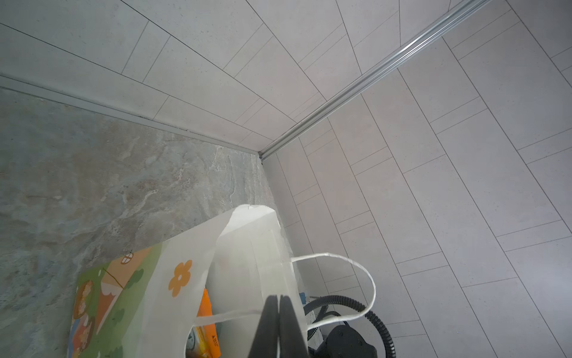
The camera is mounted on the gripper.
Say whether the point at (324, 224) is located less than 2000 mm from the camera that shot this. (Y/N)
Y
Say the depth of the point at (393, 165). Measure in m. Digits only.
0.650
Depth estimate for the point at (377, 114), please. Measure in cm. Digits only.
67.3
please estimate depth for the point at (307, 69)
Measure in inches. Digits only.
21.6
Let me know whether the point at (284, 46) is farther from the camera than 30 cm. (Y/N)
Y
